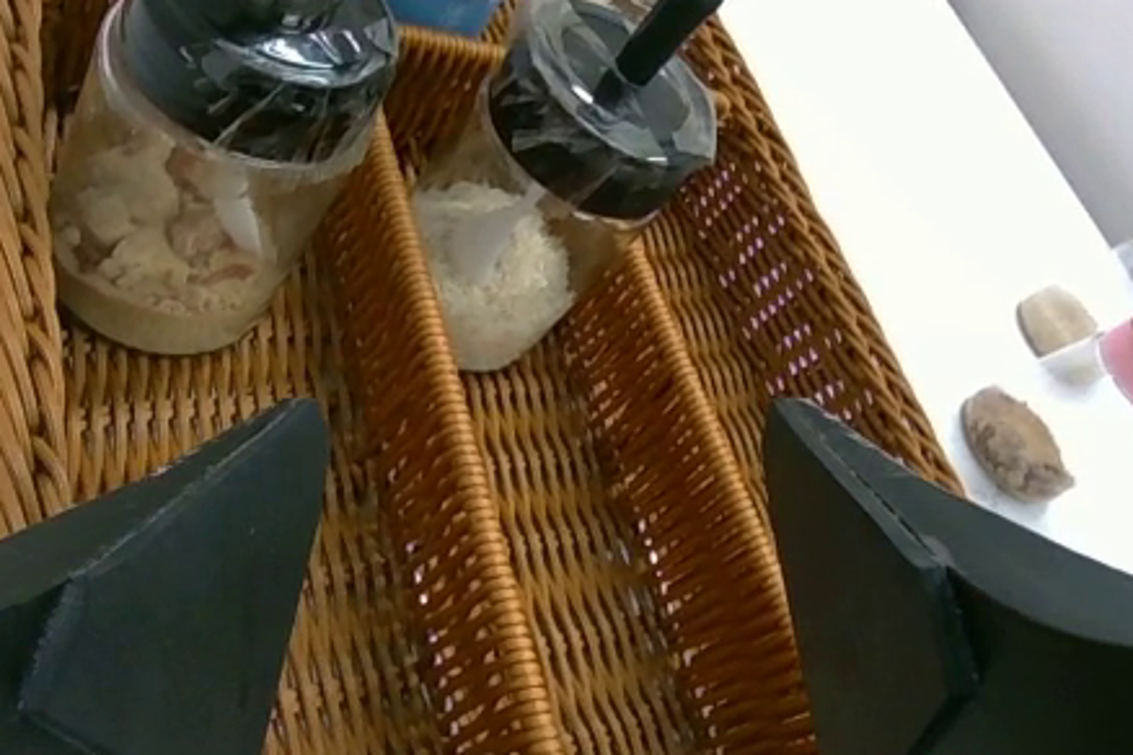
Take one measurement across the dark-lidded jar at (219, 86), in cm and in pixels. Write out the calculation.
Actual size: about 6.1 cm
Edges: (99, 43), (366, 139)
Apparent size = sqrt((366 - 99)^2 + (139 - 43)^2) = 284 px
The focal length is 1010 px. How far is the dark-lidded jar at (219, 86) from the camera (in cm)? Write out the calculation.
Depth = focal length * actual size / apparent size = 1010 * 6.1 / 284 = 21.7 cm
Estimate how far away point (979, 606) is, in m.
0.07
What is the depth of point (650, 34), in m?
0.26
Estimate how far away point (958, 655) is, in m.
0.07
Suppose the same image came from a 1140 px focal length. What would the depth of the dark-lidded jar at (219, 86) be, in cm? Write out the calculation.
Depth = focal length * actual size / apparent size = 1140 * 6.1 / 284 = 24.5 cm
